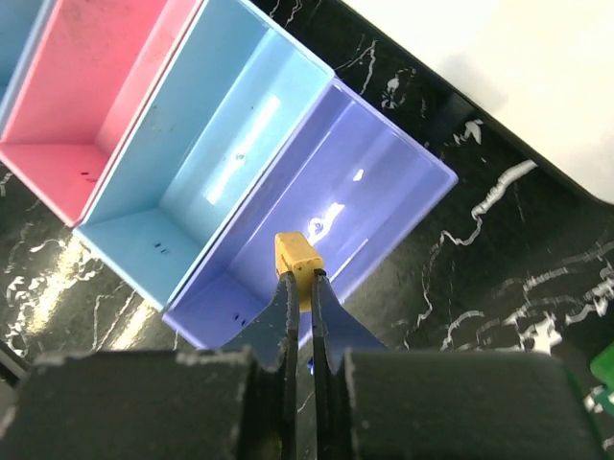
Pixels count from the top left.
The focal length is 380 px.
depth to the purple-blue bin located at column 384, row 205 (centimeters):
25
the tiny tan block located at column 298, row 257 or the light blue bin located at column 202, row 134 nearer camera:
tiny tan block
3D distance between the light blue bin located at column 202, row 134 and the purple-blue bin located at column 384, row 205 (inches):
5
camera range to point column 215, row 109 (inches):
10
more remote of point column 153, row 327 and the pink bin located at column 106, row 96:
point column 153, row 327
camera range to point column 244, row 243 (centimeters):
28
